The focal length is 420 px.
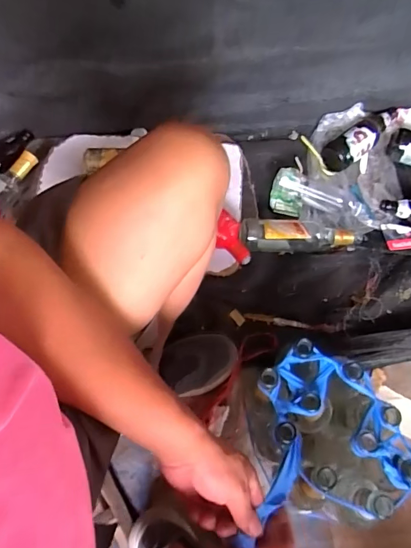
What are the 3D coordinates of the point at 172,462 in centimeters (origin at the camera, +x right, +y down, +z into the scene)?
(-3.5, 19.6, 43.9)

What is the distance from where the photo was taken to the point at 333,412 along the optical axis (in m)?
0.66

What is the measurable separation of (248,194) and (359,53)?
0.36 metres

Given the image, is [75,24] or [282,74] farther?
[282,74]

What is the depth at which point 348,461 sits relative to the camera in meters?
0.60

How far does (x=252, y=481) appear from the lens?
47.4 centimetres

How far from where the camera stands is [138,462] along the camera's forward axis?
742mm

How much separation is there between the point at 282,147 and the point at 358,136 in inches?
6.78

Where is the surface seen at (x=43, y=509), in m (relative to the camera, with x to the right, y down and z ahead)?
(-0.098, 0.143, 0.254)

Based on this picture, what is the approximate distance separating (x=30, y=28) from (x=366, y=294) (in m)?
0.83

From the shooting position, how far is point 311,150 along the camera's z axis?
3.310 ft

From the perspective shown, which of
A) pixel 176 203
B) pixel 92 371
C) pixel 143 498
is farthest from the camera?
pixel 143 498

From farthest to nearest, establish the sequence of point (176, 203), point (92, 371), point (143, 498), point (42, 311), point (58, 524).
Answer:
point (143, 498) > point (176, 203) > point (92, 371) > point (42, 311) > point (58, 524)

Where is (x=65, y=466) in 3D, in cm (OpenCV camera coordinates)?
(-9.6, 13.2, 28.8)

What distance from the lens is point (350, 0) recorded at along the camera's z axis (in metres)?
0.77

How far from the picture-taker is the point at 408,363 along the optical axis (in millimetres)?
836

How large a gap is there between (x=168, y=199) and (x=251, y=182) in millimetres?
612

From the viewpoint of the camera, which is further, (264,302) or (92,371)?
(264,302)

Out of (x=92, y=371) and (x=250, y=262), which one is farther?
(x=250, y=262)

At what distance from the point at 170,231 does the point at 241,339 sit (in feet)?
1.56

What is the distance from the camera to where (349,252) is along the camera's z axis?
92.2 cm

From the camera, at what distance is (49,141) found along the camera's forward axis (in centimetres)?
100.9

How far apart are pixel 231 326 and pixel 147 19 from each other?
0.59m
